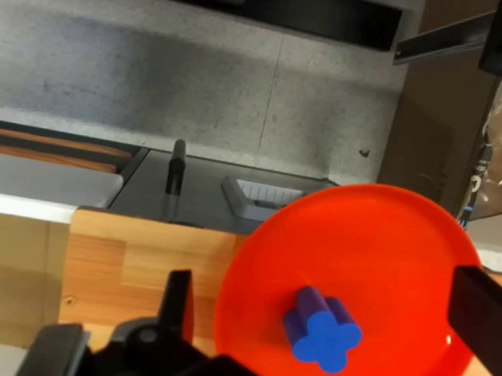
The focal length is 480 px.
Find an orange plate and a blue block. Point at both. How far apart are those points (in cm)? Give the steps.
Orange plate: pixel (379, 246), depth ≈ 32.1 cm
Blue block: pixel (326, 340), depth ≈ 29.0 cm
Gap in the image plane ≈ 6.9 cm
Depth gap = 32.1 − 29.0 = 3.1 cm
Straight-line distance = √(gap in the image plane² + depth gap²) = √(6.9² + 3.1²) = 7.6 cm
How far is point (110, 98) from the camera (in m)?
0.879
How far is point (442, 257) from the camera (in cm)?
32.3
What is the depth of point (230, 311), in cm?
31.8
